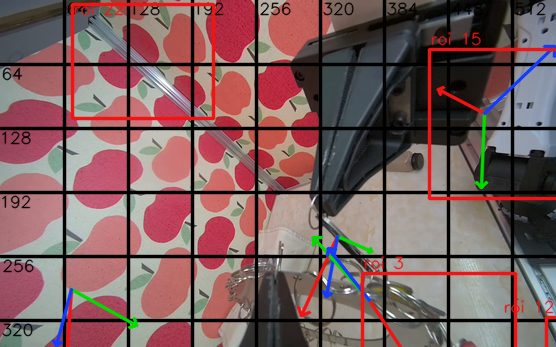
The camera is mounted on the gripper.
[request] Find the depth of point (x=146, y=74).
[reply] ~75.6 centimetres
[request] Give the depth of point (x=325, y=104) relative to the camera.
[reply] ~10.1 centimetres
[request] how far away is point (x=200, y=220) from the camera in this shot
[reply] ~74.6 centimetres
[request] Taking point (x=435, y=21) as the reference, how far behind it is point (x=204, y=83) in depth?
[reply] ~65.4 centimetres
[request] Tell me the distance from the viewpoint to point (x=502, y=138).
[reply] ~30.2 centimetres
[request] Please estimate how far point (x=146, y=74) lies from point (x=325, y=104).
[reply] ~89.4 centimetres
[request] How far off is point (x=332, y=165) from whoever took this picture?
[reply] ~8.9 centimetres
